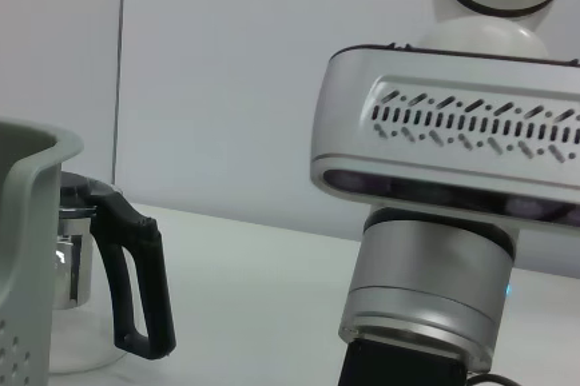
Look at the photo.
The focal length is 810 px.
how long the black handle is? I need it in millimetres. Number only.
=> 107
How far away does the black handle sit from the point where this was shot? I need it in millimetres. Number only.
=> 497
